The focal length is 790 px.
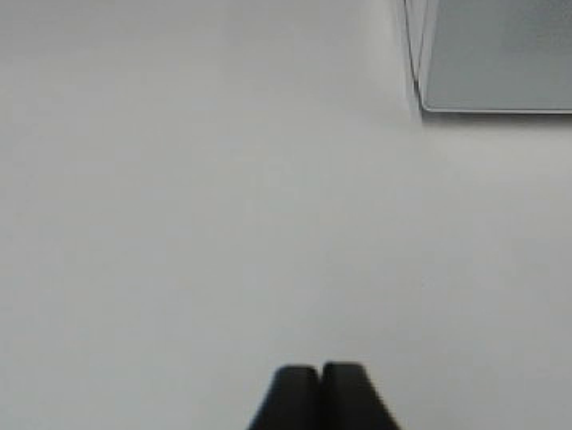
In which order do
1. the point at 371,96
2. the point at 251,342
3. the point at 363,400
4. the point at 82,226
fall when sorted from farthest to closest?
1. the point at 371,96
2. the point at 82,226
3. the point at 251,342
4. the point at 363,400

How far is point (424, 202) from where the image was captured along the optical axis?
491 millimetres

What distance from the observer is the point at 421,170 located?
0.511 metres

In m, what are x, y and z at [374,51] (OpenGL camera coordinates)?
(0.068, 0.124, -0.599)

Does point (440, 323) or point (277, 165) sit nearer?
point (440, 323)

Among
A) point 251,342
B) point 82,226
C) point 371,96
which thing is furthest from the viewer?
point 371,96

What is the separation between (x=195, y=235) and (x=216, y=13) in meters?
0.239

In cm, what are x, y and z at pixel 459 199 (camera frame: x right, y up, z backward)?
(10.9, 1.0, -49.2)

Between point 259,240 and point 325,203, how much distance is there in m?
0.051

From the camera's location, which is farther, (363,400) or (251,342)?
(251,342)

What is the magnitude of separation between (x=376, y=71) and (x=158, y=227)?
212 mm

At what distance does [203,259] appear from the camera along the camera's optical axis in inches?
18.17

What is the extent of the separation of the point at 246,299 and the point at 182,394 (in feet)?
0.218

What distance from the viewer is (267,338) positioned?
42.2 cm

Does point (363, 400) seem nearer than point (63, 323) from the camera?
Yes

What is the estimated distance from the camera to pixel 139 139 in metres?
0.535

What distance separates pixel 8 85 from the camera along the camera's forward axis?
0.576 metres

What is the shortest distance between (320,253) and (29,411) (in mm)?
177

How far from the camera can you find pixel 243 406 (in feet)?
1.294

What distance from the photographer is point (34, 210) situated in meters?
0.491

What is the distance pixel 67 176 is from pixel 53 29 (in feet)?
0.560

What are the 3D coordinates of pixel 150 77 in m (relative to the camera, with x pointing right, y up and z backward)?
(-0.098, 0.100, -0.582)

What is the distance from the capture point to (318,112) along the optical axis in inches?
21.74
